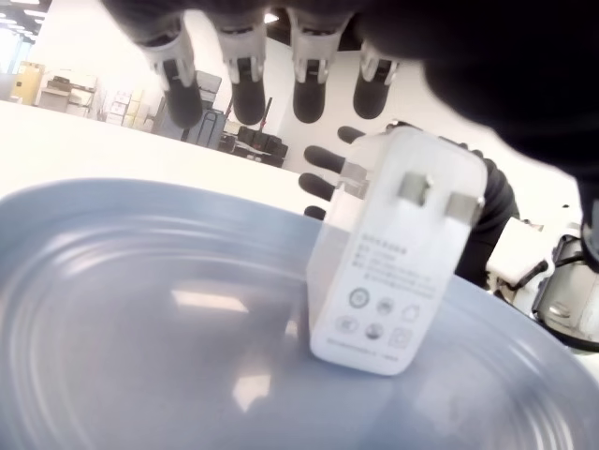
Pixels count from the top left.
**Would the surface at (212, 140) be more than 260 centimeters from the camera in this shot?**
yes

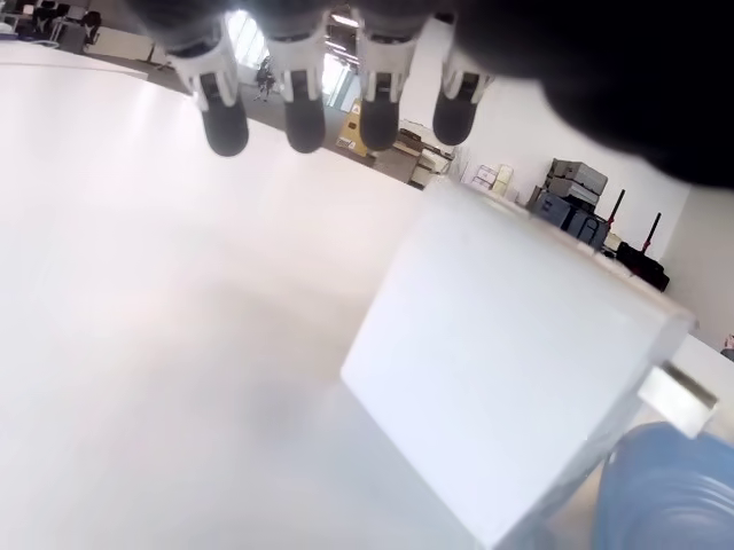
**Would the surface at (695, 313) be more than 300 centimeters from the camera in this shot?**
yes

